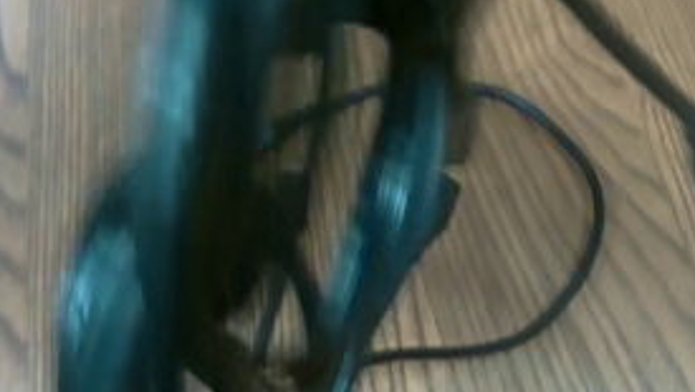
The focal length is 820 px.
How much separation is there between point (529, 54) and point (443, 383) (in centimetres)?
17.7

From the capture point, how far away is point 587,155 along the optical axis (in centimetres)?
38.2

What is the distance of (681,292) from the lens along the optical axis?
34.7cm

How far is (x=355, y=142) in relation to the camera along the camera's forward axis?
389 mm

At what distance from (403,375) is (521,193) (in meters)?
0.102

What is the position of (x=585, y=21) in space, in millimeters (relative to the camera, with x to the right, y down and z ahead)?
(125, -91, 421)

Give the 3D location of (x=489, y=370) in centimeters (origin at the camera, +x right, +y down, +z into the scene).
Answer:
(5.9, 7.3, 33.4)

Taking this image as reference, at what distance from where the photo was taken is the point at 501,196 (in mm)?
373

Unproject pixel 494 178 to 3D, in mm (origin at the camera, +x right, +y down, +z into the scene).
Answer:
(69, -8, 378)

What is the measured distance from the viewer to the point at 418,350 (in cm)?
34.0

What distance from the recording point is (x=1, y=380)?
1.122 ft

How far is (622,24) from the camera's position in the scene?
420mm

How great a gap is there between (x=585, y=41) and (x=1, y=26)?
28.9 centimetres

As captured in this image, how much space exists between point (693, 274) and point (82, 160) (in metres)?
0.281

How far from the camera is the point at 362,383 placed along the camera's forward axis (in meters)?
0.334

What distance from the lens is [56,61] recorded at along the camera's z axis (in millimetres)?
417

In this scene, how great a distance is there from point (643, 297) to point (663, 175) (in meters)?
0.065

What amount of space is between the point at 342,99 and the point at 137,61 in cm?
10.1
